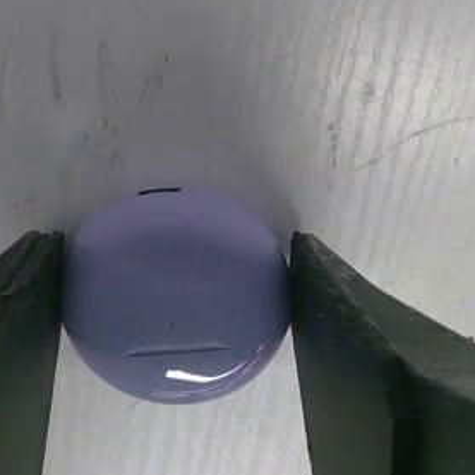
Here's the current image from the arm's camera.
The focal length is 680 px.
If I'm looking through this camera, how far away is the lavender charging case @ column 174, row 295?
I'd say 13.3 cm.

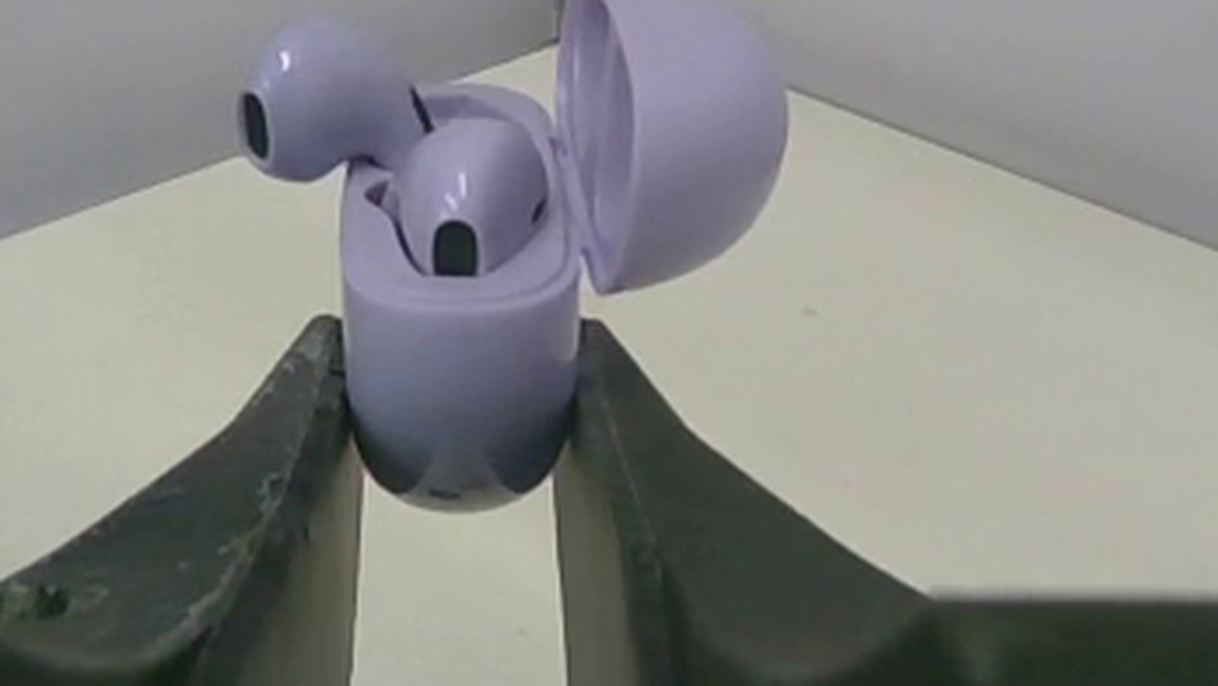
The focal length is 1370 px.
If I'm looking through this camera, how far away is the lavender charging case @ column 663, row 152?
I'd say 10.4 cm.

